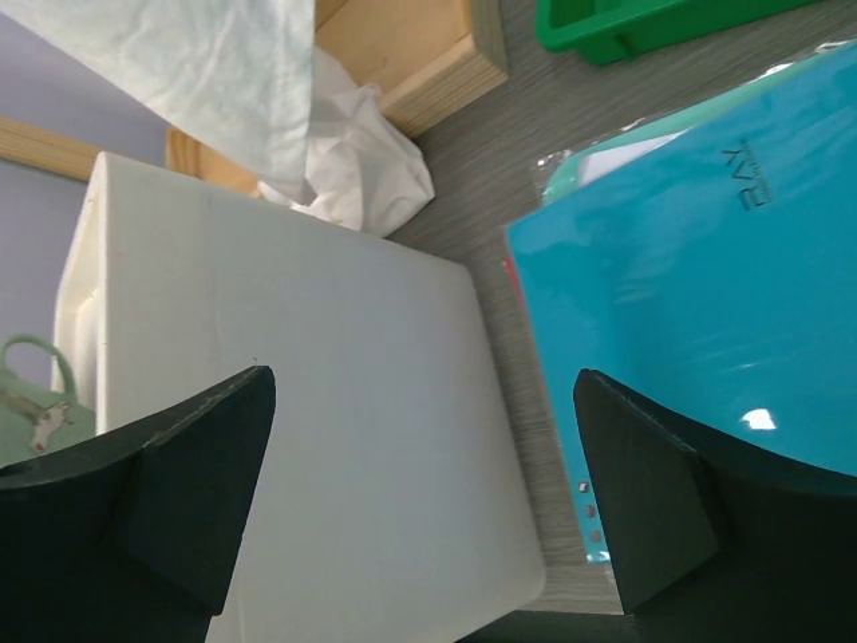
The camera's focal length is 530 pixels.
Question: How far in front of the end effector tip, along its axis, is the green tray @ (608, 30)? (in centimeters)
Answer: 26 centimeters

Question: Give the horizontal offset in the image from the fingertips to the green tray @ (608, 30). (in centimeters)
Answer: right: 11 centimeters

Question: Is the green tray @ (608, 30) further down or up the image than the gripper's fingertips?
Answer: up

